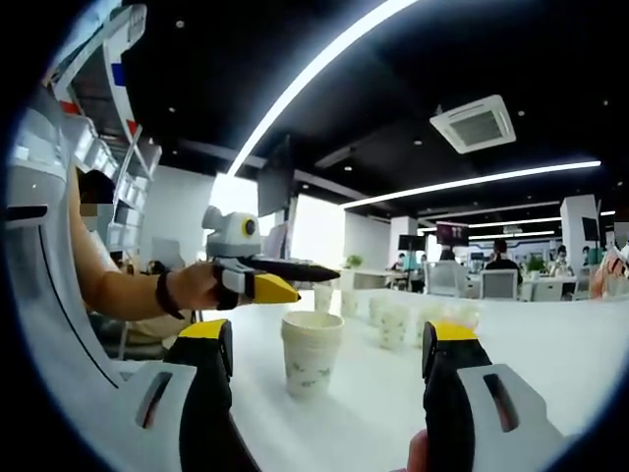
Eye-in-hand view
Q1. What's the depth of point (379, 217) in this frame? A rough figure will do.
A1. The distance between the lens and point (379, 217) is 23 ft.

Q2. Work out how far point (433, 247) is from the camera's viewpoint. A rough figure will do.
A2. The depth of point (433, 247) is 20 ft.

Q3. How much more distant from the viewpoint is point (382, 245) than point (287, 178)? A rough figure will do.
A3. Depth-wise, point (382, 245) exceeds point (287, 178) by 20 ft.

